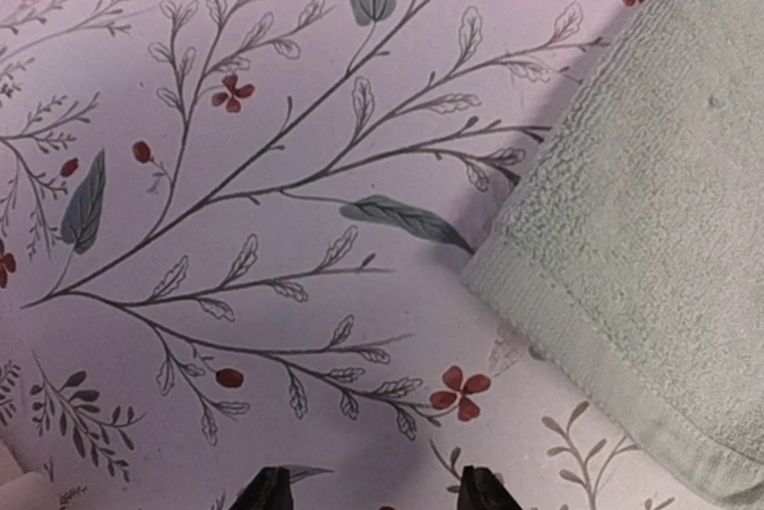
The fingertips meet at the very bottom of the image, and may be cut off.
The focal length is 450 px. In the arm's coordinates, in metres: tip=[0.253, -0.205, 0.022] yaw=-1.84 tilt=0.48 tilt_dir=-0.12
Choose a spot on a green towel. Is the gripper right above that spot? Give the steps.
Green towel: pixel (643, 257)
Where the gripper would land: (380, 457)
Offset right in the image ≈ 0.071 m
Offset up in the image ≈ 0.053 m
Image right, in the arm's axes = (cos(yaw), sin(yaw)) = (cos(-1.84), sin(-1.84)) = (-0.266, -0.964)
Image up, in the arm's axes = (-sin(yaw), cos(yaw)) = (0.964, -0.266)
Move = offset right × image right + offset up × image up = 0.071 × (-0.266, -0.964) + 0.053 × (0.964, -0.266) = (0.032, -0.083) m
New position = tip + move = (0.253, -0.205) + (0.032, -0.083) = (0.285, -0.288) m
Length of the move = √(0.032² + (-0.083)²) = 0.089 m
Lined up (within 0.02 m)? 0.089 ≥ 0.02, so no
